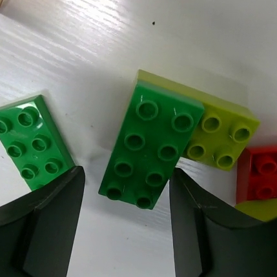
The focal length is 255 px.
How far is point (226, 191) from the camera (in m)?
0.165
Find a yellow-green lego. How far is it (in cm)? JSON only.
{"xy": [225, 133], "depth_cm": 12.4}
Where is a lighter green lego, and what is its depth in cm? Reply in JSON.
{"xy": [28, 142], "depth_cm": 14.4}
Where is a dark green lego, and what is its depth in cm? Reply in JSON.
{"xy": [145, 145], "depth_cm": 12.0}
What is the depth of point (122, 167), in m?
0.127
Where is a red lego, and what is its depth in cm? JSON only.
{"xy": [273, 171], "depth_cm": 13.0}
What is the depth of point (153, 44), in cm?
12.5
